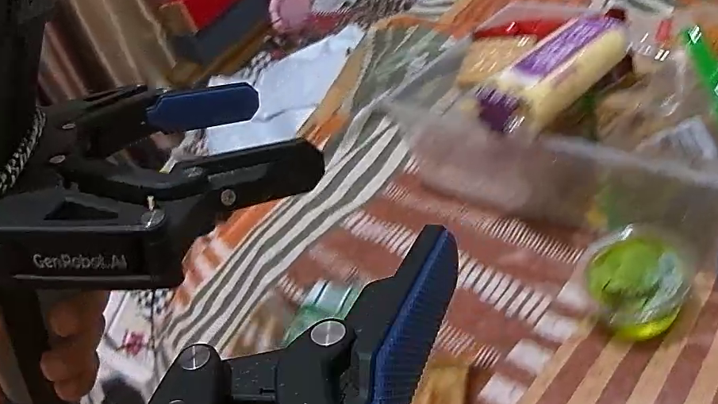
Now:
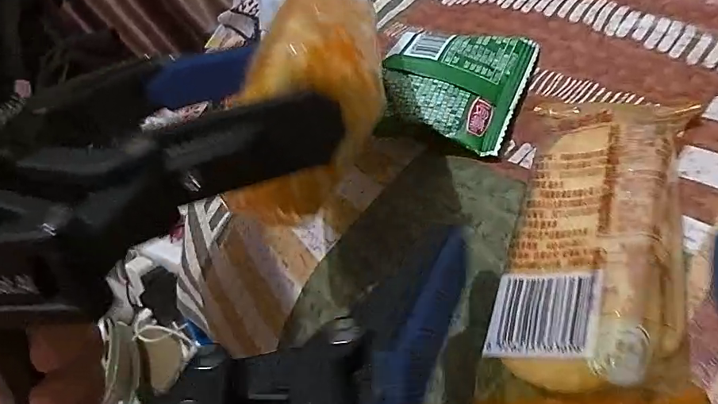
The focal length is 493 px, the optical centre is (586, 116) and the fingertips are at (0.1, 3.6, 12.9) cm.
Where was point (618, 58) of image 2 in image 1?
[460, 308]
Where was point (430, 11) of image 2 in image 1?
[341, 240]
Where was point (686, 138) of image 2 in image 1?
[491, 373]
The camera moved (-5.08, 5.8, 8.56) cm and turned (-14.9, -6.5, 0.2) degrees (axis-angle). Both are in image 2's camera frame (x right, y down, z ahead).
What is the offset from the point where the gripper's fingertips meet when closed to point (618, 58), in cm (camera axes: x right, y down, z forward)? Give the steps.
Match in image 1: (460, 308)
Lens distortion: too large to triangulate
Depth by eye ~ 19.1 cm
Right of the camera = (x - centre x) * depth / focal length = (618 - 586) * 19.1 / 493 = 1.2 cm
Down from the camera = (y - centre y) * depth / focal length = (58 - 116) * 19.1 / 493 = -2.2 cm
From the fingertips = (right, down, depth) - fingertips = (1.2, -2.2, 19.1) - (0.1, 3.6, 12.9) = (1.1, -5.8, 6.2) cm
Between the fingers? no
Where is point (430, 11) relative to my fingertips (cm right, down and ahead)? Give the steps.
Match in image 1: (341, 240)
Lens distortion: too large to triangulate
Depth by eye ~ 25.0 cm
Right of the camera ~ -8.4 cm
Down from the camera ~ -5.6 cm
From the fingertips = (right, down, depth) - fingertips = (-8.4, -5.6, 25.0) - (0.1, 3.6, 12.9) = (-8.5, -9.2, 12.1) cm
Between the fingers? no
